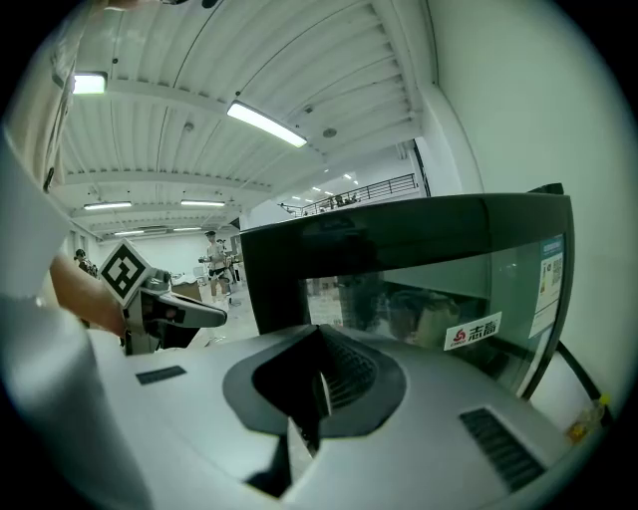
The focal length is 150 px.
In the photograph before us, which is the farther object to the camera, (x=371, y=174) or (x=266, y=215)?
(x=371, y=174)

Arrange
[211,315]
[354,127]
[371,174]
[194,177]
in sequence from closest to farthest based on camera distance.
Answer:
[211,315]
[354,127]
[194,177]
[371,174]

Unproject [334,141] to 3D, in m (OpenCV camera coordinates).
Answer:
(0.293, -2.039, 2.466)

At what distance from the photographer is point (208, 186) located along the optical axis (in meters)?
2.829

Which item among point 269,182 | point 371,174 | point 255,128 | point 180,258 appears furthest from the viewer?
point 371,174

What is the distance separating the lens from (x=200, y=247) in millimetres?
5226

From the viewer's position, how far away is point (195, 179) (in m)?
2.497

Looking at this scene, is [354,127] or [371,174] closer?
[354,127]

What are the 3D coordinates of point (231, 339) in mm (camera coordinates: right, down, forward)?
(-1168, 1197, 1683)

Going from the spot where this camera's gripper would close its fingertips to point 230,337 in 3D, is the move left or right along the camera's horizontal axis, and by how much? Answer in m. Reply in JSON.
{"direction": "left", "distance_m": 1.212}

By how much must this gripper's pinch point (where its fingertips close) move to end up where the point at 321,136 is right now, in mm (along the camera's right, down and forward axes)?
(54, -2044, 2171)

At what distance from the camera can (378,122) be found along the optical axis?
6.418 ft

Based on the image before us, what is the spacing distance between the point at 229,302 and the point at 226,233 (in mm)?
3653

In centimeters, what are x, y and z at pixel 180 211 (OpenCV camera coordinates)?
(-453.2, -126.9, 384.1)

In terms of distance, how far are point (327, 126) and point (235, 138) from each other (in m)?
1.476

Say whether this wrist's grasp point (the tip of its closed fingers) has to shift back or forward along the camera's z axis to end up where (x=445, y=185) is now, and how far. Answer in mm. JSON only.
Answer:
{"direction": "forward", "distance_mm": 1428}

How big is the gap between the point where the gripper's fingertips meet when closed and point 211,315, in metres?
0.170

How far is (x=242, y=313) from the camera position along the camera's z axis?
2.532 metres

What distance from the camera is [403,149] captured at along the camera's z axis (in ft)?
17.355

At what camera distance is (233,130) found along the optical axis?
1705mm

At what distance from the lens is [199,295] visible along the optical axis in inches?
85.28

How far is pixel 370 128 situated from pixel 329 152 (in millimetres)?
973

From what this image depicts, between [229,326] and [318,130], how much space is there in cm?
349.5

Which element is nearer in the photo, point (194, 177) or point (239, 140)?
point (239, 140)

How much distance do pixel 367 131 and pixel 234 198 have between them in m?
3.810

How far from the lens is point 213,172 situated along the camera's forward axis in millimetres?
2625

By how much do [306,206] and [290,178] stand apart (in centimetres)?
235.5
